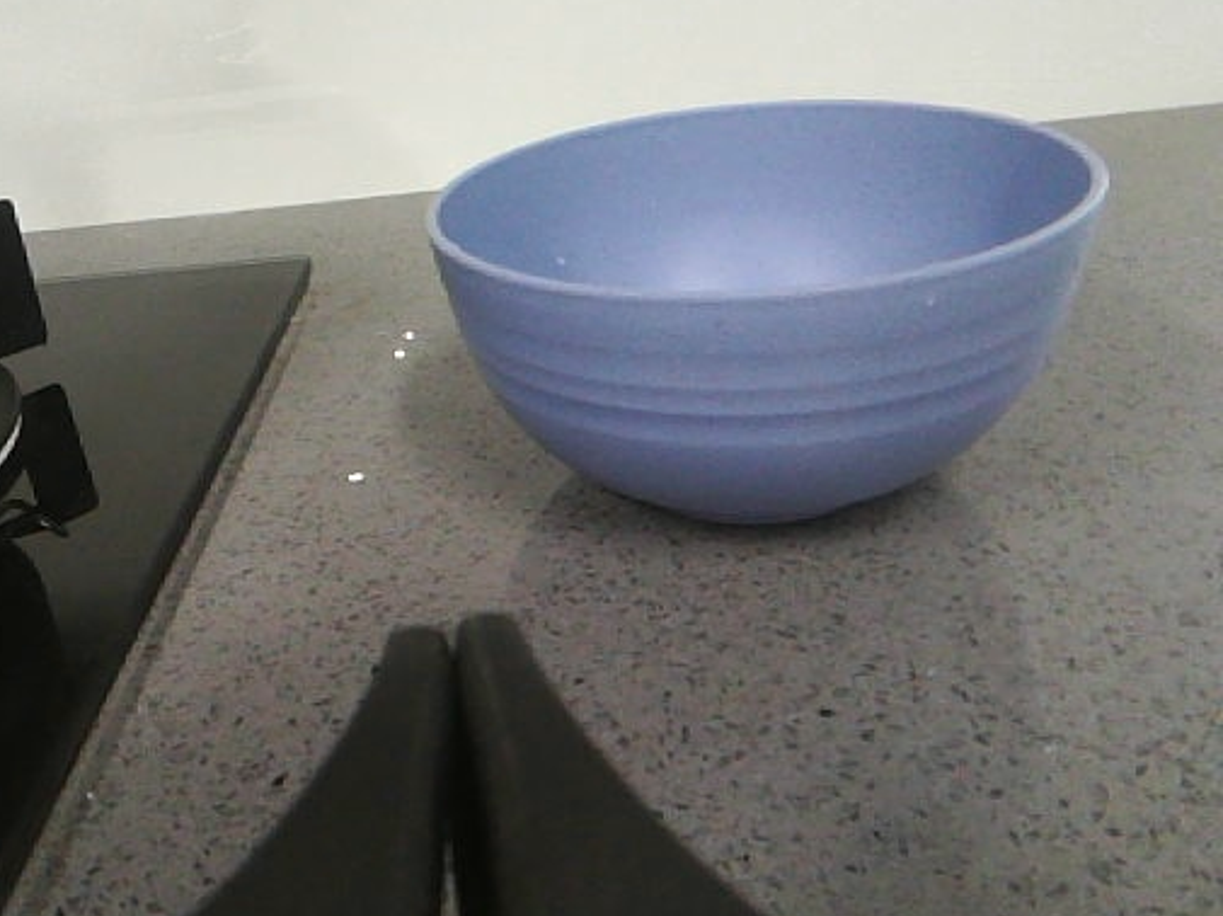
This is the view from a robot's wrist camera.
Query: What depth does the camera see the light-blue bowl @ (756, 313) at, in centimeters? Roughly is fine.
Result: Its depth is about 21 cm.
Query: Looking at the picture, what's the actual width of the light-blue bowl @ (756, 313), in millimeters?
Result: Best guess: 124 mm.
